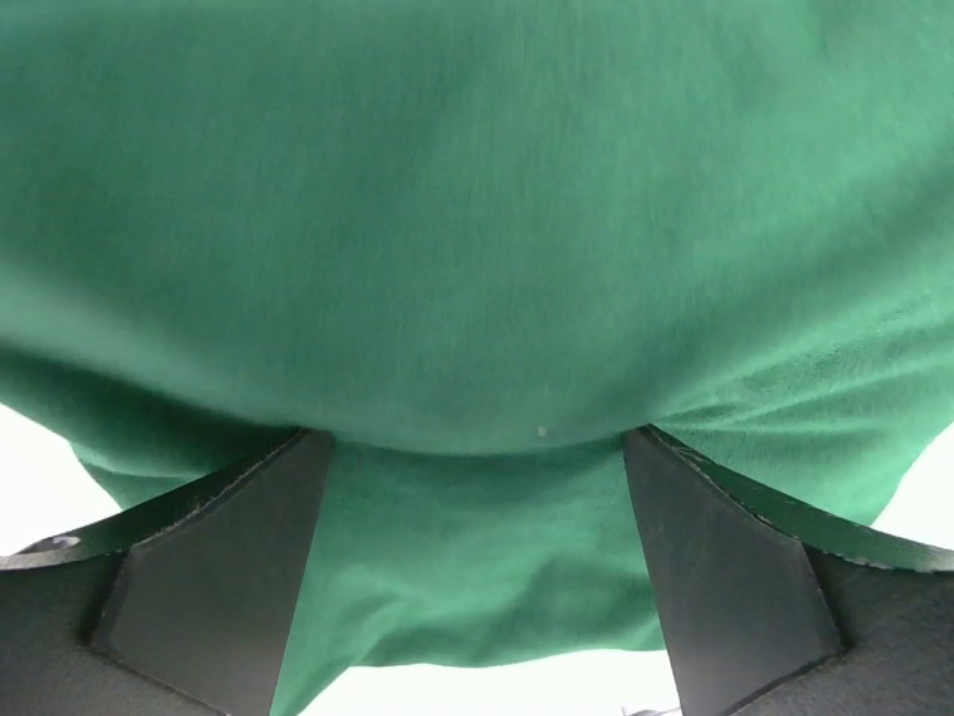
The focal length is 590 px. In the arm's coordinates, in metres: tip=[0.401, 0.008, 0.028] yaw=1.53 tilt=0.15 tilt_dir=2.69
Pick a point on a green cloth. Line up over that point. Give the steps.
Green cloth: at (471, 237)
Where the gripper would land: (473, 434)
Gap right in the image ≈ 0.001 m
Gap up in the image ≈ 0.058 m
Image right, in the arm's axes = (cos(yaw), sin(yaw)) = (cos(1.53), sin(1.53)) = (0.041, 0.999)
Image up, in the arm's axes = (-sin(yaw), cos(yaw)) = (-0.999, 0.041)
Move = gap right × image right + gap up × image up = 0.001 × (0.041, 0.999) + 0.058 × (-0.999, 0.041) = (-0.058, 0.003) m
New position = tip + move = (0.401, 0.008) + (-0.058, 0.003) = (0.343, 0.011) m
Distance to move = √((-0.058)² + 0.003²) = 0.058 m
Already lined up (within 0.02 m)? 0.058 ≥ 0.02, so no
